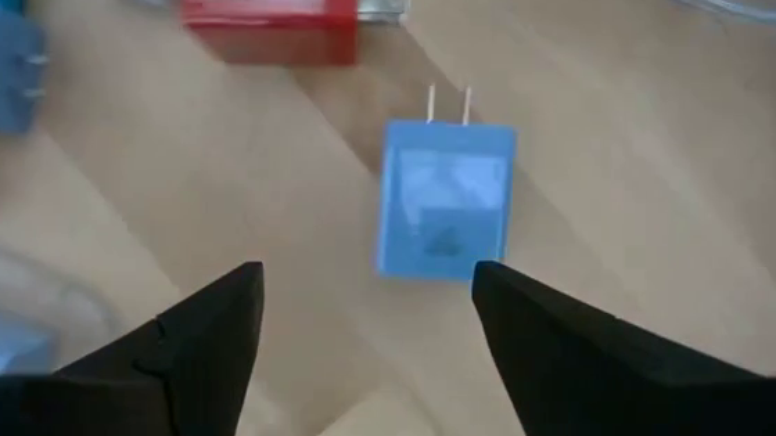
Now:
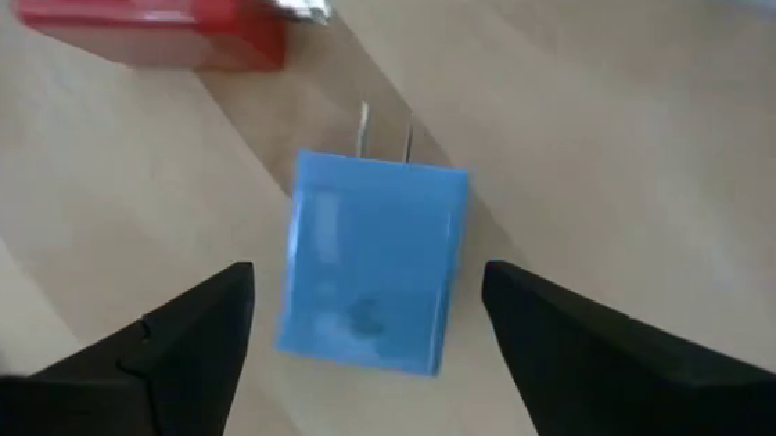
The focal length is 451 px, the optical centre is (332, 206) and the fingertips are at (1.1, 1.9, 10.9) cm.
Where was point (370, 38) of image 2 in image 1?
[426, 38]
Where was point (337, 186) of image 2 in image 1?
[418, 144]
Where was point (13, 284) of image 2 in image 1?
[123, 249]
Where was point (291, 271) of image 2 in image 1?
[386, 212]
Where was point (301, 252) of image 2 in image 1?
[394, 197]
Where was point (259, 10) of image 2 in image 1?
[355, 16]
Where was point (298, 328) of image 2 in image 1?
[395, 253]
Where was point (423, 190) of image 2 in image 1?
[485, 141]
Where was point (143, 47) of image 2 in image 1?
[268, 44]
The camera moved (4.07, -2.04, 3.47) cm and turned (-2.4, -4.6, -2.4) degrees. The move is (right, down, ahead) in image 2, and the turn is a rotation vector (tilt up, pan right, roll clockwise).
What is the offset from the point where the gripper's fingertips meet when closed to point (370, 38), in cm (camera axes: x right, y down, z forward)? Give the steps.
In image 1: (426, 38)
Lens distortion: small
Corrected for the turn = (426, 38) rotated by (2.4, 4.6, 2.4) degrees = (474, 17)
Disparity in x = 474 - 370 = 104 px
Pixels from centre = 474 - 332 = 142 px
Depth = (focal length * move right - pixels from centre * move ahead) / disparity = (451 * 4.07 - 142 * 3.47) / 104 = (1835.57 - 492.74) / 104 = 1342.83 / 104 = 12.9 cm
Right of the camera = (x - centre x) * depth / focal length = (370 - 332) * 12.9 / 451 = 1.1 cm
Down from the camera = (y - centre y) * depth / focal length = (38 - 206) * 12.9 / 451 = -4.8 cm
From the fingertips = (right, down, depth) - fingertips = (1.1, -4.8, 12.9) - (1.1, 1.9, 10.9) = (0.0, -6.7, 2.0) cm
If I closed now, would that point be between the fingertips? no
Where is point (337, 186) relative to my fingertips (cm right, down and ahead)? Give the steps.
In image 1: (418, 144)
Lens distortion: small
Corrected for the turn = (418, 144) rotated by (2.4, 4.6, 2.4) degrees = (460, 128)
Disparity in x = 460 - 337 = 123 px
Pixels from centre = 460 - 332 = 128 px
Depth = (focal length * move right - pixels from centre * move ahead) / disparity = (451 * 4.07 - 128 * 3.47) / 123 = (1835.57 - 444.16) / 123 = 1391.41 / 123 = 11.3 cm
Right of the camera = (x - centre x) * depth / focal length = (337 - 332) * 11.3 / 451 = 0.1 cm
Down from the camera = (y - centre y) * depth / focal length = (186 - 206) * 11.3 / 451 = -0.5 cm
From the fingertips = (right, down, depth) - fingertips = (0.1, -0.5, 11.3) - (1.1, 1.9, 10.9) = (-1.0, -2.4, 0.4) cm
If I closed now, would that point be between the fingertips? no
